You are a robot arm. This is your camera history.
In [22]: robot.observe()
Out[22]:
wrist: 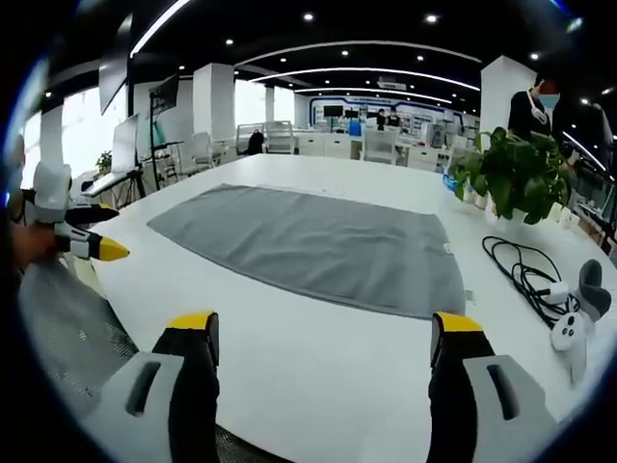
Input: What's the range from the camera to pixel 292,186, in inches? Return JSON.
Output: {"value_in": 25.6}
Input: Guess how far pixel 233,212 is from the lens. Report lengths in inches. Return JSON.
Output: {"value_in": 18.5}
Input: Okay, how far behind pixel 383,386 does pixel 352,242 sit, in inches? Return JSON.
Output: {"value_in": 8.7}
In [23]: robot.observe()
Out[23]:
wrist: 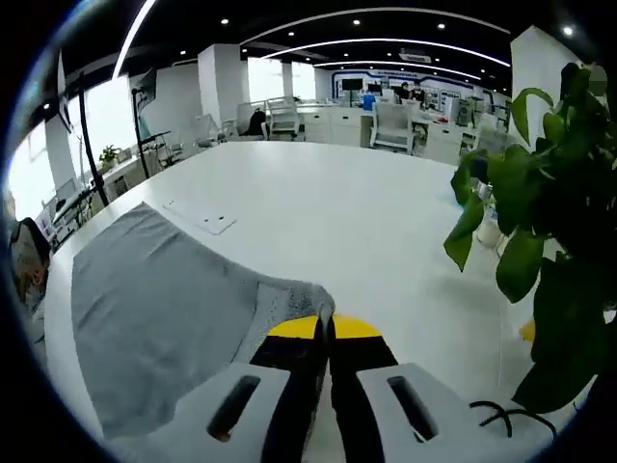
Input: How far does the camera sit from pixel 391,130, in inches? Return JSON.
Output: {"value_in": 80.3}
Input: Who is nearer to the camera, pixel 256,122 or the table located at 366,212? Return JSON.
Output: {"value": "table located at 366,212"}
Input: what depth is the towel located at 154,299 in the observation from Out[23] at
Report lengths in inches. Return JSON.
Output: {"value_in": 8.2}
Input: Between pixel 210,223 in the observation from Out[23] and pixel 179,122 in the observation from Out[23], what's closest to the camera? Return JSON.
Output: {"value": "pixel 210,223 in the observation from Out[23]"}
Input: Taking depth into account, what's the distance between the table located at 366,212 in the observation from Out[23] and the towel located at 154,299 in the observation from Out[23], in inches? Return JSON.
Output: {"value_in": 15.1}
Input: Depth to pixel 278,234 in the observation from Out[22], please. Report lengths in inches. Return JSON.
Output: {"value_in": 15.1}
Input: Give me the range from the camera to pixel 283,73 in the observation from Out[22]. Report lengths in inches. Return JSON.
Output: {"value_in": 190.5}
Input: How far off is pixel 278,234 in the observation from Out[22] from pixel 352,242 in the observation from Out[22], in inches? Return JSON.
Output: {"value_in": 5.5}
